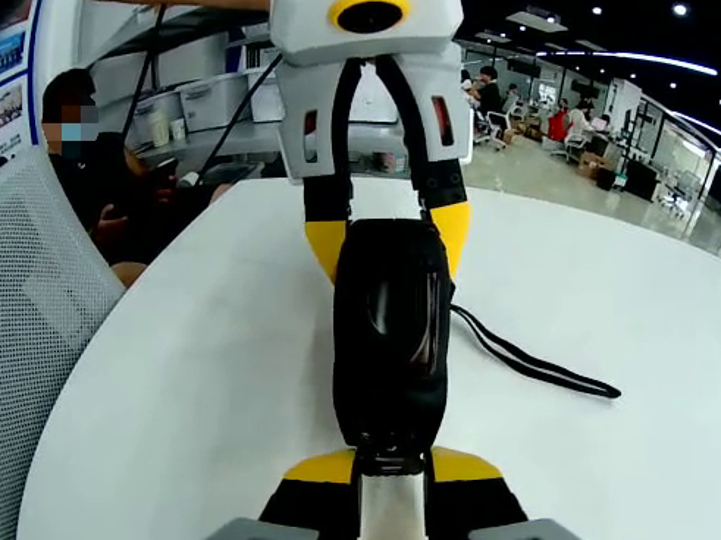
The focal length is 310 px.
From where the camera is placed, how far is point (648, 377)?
0.150m

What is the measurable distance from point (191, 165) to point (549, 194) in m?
2.964

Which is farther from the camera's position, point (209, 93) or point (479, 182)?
point (479, 182)

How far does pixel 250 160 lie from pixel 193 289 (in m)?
1.306

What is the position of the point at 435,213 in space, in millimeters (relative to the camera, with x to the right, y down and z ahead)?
(36, -28, 148)

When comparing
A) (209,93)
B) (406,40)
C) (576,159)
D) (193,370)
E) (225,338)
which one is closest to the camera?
(406,40)

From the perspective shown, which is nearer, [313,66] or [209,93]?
[313,66]

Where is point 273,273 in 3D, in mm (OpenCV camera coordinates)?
(-72, 2, 251)

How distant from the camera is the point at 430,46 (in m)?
0.115

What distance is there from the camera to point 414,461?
0.315ft

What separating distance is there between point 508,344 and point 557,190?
333.3 centimetres

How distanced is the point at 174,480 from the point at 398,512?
0.116 metres

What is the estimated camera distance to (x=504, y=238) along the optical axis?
302 mm

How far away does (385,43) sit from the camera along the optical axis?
11.2 centimetres

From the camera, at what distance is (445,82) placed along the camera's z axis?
0.129m

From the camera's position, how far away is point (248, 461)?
0.416 feet

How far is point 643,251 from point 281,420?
0.494 meters

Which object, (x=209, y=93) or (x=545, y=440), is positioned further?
(x=209, y=93)

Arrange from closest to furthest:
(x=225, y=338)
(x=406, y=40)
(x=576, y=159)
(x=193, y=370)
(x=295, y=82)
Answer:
(x=406, y=40)
(x=295, y=82)
(x=193, y=370)
(x=225, y=338)
(x=576, y=159)

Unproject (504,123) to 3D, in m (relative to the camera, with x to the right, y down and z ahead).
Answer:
(1.883, -2.063, 3.595)

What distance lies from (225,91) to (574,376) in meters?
1.362

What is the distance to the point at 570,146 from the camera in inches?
143.98

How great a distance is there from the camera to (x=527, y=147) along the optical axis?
4200mm
